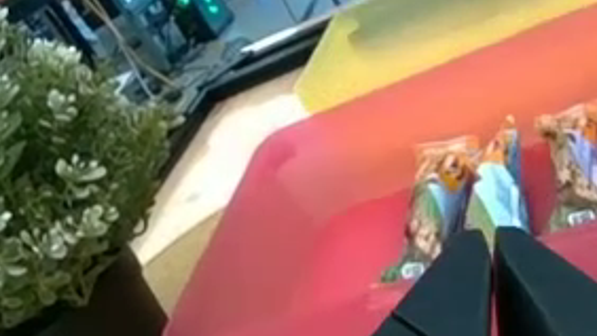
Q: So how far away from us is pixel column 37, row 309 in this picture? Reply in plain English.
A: Pixel column 37, row 309 sits about 327 millimetres away.
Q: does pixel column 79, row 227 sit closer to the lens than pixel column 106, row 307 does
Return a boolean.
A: true
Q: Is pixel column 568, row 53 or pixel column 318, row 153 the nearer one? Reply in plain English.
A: It looks like pixel column 568, row 53 is nearer.
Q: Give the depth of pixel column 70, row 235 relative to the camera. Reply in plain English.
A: It's roughly 311 millimetres from the lens.
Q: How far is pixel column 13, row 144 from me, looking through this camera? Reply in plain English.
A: I'd estimate 324 millimetres.
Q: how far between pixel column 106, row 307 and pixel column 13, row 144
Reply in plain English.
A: They're about 95 millimetres apart.
